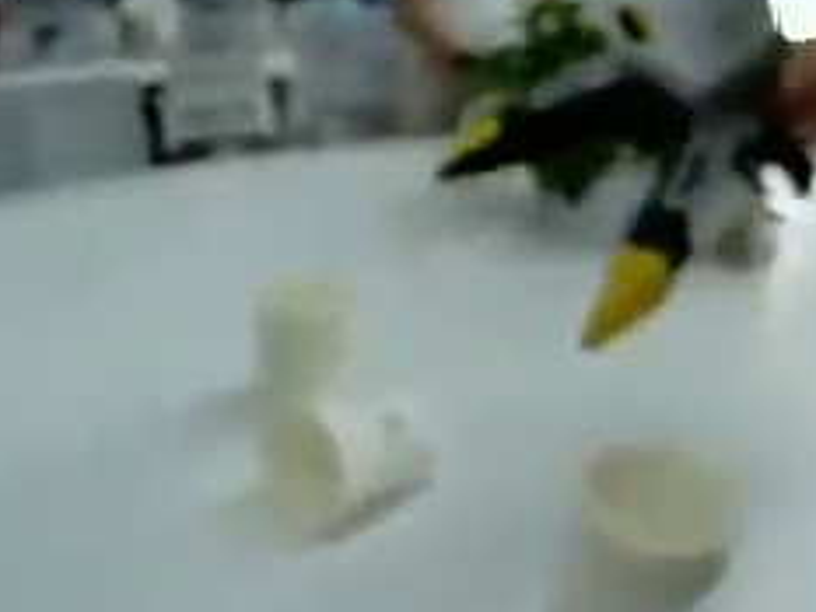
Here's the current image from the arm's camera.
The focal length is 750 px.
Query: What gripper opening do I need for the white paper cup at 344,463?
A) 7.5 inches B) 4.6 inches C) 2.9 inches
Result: C)
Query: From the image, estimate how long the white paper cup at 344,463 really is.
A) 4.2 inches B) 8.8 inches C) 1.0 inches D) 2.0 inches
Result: A)
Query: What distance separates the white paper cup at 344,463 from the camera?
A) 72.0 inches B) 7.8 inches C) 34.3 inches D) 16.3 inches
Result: D)
